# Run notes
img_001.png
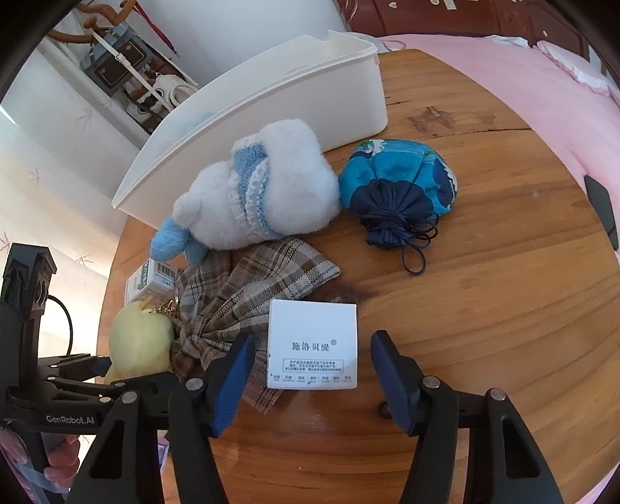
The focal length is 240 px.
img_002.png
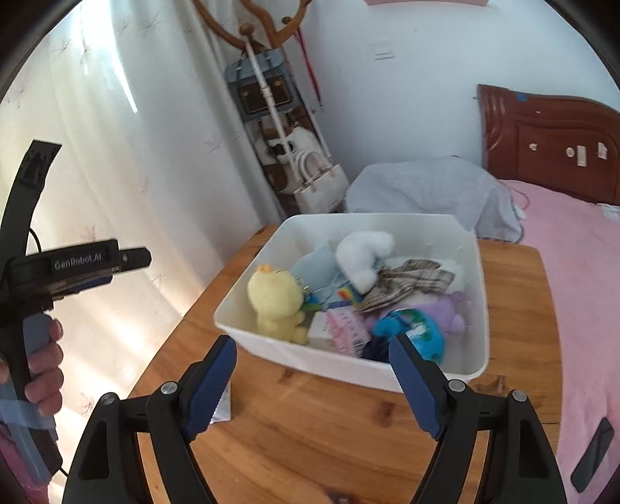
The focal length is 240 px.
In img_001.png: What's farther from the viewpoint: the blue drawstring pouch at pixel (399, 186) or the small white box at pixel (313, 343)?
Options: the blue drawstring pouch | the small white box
the blue drawstring pouch
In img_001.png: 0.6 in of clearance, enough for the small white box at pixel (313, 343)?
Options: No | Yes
No
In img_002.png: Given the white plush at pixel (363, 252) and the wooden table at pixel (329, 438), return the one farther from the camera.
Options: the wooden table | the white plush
the white plush
